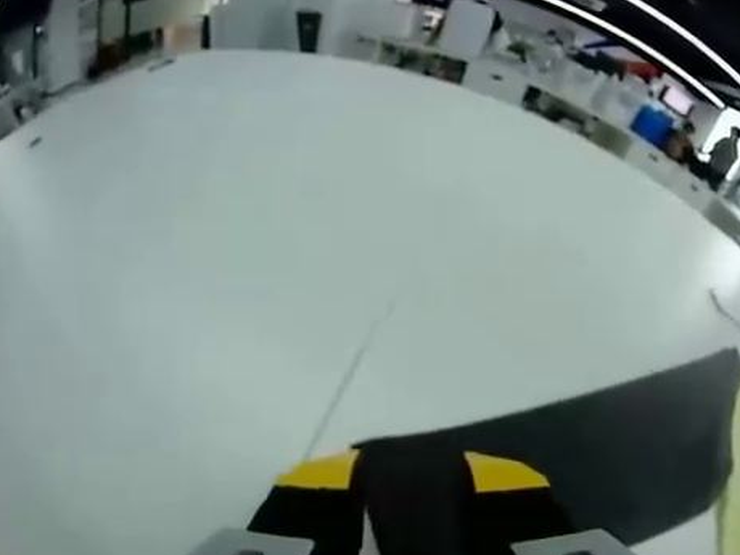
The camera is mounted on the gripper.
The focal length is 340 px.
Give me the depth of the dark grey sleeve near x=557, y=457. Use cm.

15 centimetres

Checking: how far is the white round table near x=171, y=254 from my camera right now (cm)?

22 centimetres

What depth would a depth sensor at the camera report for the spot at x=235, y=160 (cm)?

33 centimetres

